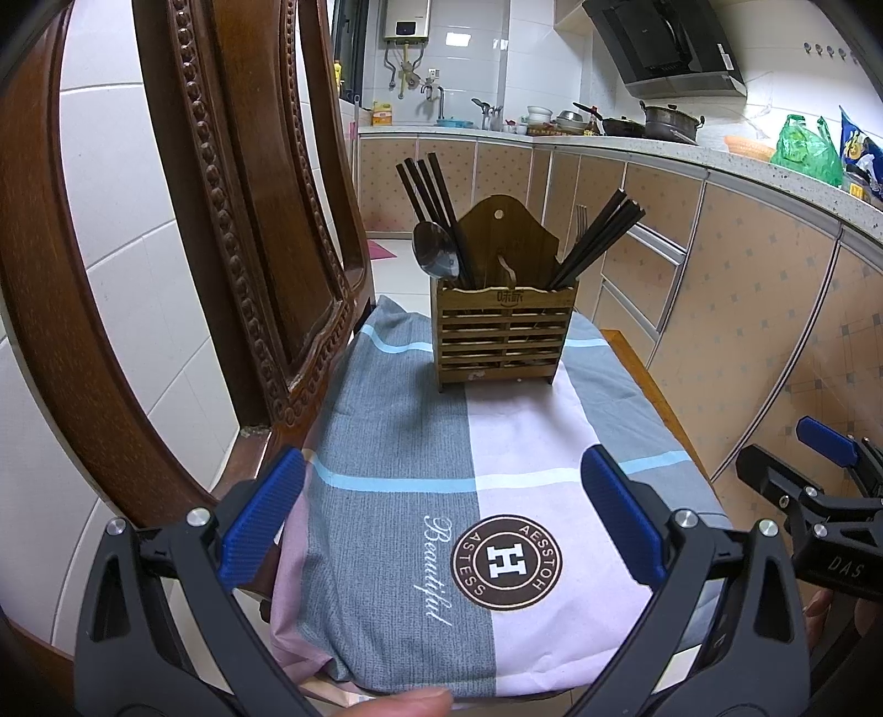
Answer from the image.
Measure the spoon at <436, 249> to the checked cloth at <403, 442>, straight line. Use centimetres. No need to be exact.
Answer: About 18 centimetres apart.
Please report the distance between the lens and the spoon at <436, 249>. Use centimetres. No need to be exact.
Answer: Depth: 27 centimetres.
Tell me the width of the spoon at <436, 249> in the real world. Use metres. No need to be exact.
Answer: About 0.03 metres, judging by the image.
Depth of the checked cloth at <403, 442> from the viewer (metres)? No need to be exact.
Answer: Somewhere near 0.31 metres.
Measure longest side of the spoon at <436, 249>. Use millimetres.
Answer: 48 millimetres or so.
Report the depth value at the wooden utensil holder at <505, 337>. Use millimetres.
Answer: It's 344 millimetres away.
